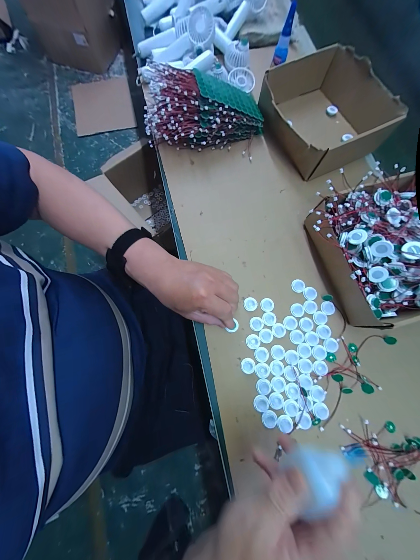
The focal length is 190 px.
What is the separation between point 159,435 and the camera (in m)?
0.403

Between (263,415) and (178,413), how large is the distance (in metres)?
0.209

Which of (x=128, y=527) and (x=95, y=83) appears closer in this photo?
(x=128, y=527)

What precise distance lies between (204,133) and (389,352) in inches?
19.64

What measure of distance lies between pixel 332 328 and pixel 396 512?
245 millimetres

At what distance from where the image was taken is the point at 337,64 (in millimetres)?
382

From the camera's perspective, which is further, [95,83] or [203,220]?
[95,83]

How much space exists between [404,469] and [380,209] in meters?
0.367

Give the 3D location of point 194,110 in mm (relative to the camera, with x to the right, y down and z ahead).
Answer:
(-27, -298, 326)

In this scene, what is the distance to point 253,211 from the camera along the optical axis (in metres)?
0.364

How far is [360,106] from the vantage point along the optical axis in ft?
1.207

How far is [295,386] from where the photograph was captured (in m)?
0.288

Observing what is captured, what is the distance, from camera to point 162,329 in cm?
42.4

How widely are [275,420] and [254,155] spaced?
0.482 metres

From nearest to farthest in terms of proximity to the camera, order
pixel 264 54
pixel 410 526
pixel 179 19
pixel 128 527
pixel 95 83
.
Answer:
pixel 410 526
pixel 179 19
pixel 264 54
pixel 128 527
pixel 95 83

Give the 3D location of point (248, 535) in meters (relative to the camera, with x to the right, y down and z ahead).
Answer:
(0.034, 0.221, 0.161)

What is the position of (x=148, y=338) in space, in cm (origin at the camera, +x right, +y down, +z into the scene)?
(-13.7, 13.0, 41.7)

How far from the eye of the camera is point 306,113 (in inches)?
16.87

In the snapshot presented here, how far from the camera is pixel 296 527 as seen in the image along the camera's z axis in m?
0.161

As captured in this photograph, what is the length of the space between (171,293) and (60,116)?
190.3 centimetres

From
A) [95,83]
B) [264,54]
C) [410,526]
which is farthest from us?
[95,83]

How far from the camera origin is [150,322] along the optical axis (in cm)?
42.0

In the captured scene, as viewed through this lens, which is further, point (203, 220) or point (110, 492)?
point (110, 492)
